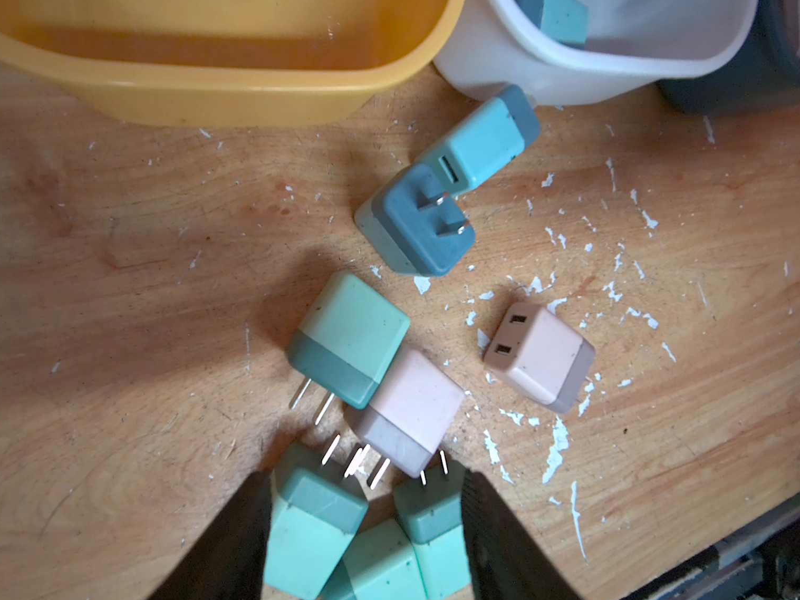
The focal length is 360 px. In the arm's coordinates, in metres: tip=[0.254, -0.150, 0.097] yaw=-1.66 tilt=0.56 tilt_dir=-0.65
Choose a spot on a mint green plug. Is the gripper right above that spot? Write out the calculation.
Mint green plug: pixel (319, 503)
Spot straight below the gripper: (308, 397)
Error right in the image ≈ 0.000 m
Error up in the image ≈ -0.034 m
Image right, in the arm's axes = (cos(yaw), sin(yaw)) = (cos(-1.66), sin(-1.66)) = (-0.089, -0.996)
Image up, in the arm's axes = (-sin(yaw), cos(yaw)) = (0.996, -0.089)
Move = error right × image right + error up × image up = 0.000 × (-0.089, -0.996) + (-0.034) × (0.996, -0.089) = (-0.034, 0.003) m
New position = tip + move = (0.254, -0.150) + (-0.034, 0.003) = (0.220, -0.147) m
Length of the move = √((-0.034)² + 0.003²) = 0.034 m
Lined up (within 0.02 m)? 0.034 ≥ 0.02, so no
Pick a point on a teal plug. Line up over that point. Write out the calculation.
Teal plug: pixel (375, 584)
Spot straight below the gripper: (308, 397)
Error right in the image ≈ 0.026 m
Error up in the image ≈ -0.073 m
Image right, in the arm's axes = (cos(yaw), sin(yaw)) = (cos(-1.66), sin(-1.66)) = (-0.089, -0.996)
Image up, in the arm's axes = (-sin(yaw), cos(yaw)) = (0.996, -0.089)
Move = error right × image right + error up × image up = 0.026 × (-0.089, -0.996) + (-0.073) × (0.996, -0.089) = (-0.075, -0.019) m
New position = tip + move = (0.254, -0.150) + (-0.075, -0.019) = (0.179, -0.169) m
Length of the move = √((-0.075)² + (-0.019)²) = 0.077 m
Lined up before moving (within 0.02 m)? 0.077 ≥ 0.02, so no
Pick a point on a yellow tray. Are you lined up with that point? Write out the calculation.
Yellow tray: pixel (189, 52)
Spot straight below the gripper: (308, 397)
Error right in the image ≈ -0.051 m
Error up in the image ≈ 0.145 m
Image right, in the arm's axes = (cos(yaw), sin(yaw)) = (cos(-1.66), sin(-1.66)) = (-0.089, -0.996)
Image up, in the arm's axes = (-sin(yaw), cos(yaw)) = (0.996, -0.089)
Move = error right × image right + error up × image up = -0.051 × (-0.089, -0.996) + 0.145 × (0.996, -0.089) = (0.149, 0.038) m
New position = tip + move = (0.254, -0.150) + (0.149, 0.038) = (0.403, -0.112) m
Length of the move = √(0.149² + 0.038²) = 0.154 m
Lined up (within 0.02 m)? 0.154 ≥ 0.02, so no
